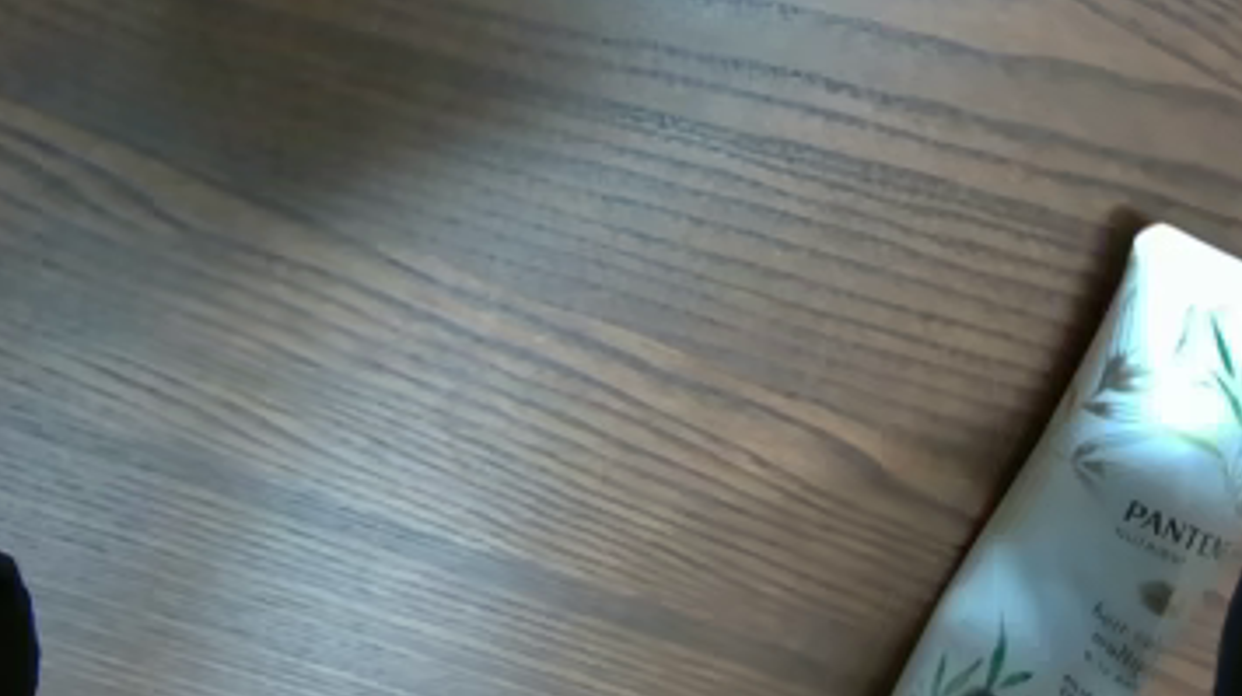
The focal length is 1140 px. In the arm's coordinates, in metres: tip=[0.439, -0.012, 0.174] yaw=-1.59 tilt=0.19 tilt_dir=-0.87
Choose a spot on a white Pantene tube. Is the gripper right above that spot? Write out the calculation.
White Pantene tube: at (1226, 365)
Where the gripper would land: (489, 111)
Error right in the picture ≈ 0.194 m
Error up in the picture ≈ -0.071 m
Picture right, in the arm's axes = (cos(yaw), sin(yaw)) = (cos(-1.59), sin(-1.59)) = (-0.019, -1.000)
Picture up, in the arm's axes = (-sin(yaw), cos(yaw)) = (1.000, -0.019)
Move = error right × picture right + error up × picture up = 0.194 × (-0.019, -1.000) + (-0.071) × (1.000, -0.019) = (-0.075, -0.193) m
Target = tip + move = (0.439, -0.012) + (-0.075, -0.193) = (0.364, -0.205) m
Distance to move = √((-0.075)² + (-0.193)²) = 0.207 m
Lined up (within 0.02 m)? 0.207 ≥ 0.02, so no
